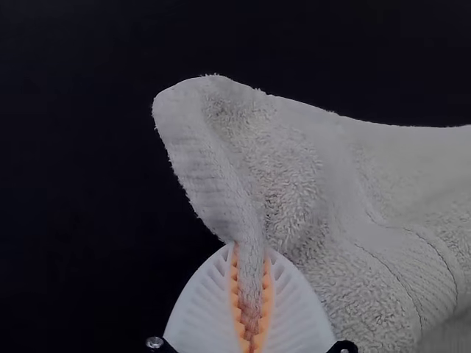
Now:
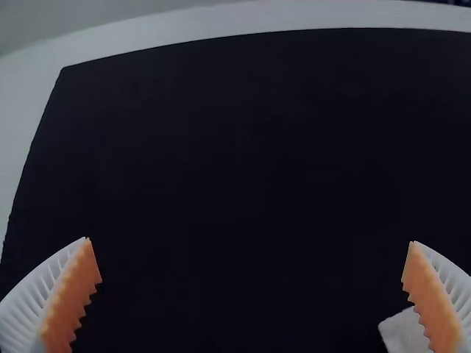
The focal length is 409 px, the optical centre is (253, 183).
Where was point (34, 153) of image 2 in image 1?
out of view
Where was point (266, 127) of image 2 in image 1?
out of view
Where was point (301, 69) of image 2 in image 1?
out of view
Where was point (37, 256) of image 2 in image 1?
out of view
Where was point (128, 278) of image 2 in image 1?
out of view
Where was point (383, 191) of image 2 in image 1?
[323, 39]
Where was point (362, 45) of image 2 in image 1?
out of view
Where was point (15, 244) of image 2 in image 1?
out of view
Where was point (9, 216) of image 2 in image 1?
out of view
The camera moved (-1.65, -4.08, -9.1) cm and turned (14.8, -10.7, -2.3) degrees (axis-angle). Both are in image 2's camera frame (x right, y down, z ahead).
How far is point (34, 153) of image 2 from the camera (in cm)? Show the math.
Match in image 1: out of view, so can't triangulate
Depth ≈ 46.3 cm
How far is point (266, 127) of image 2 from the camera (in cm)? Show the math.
Match in image 1: out of view, so can't triangulate
Depth ≈ 48.0 cm
